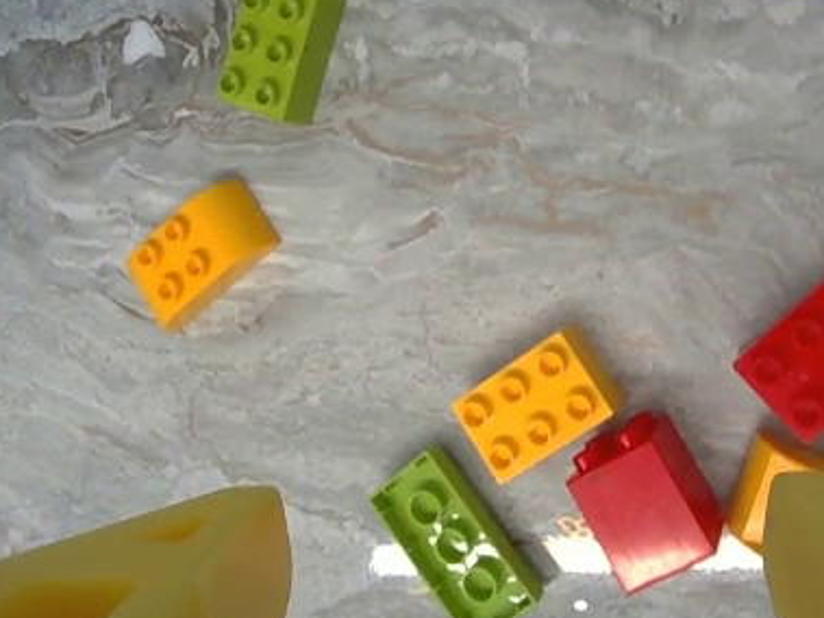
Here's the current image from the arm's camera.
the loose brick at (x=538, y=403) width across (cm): 3.2
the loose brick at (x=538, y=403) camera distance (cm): 27.8
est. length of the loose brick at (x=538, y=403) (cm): 5.1
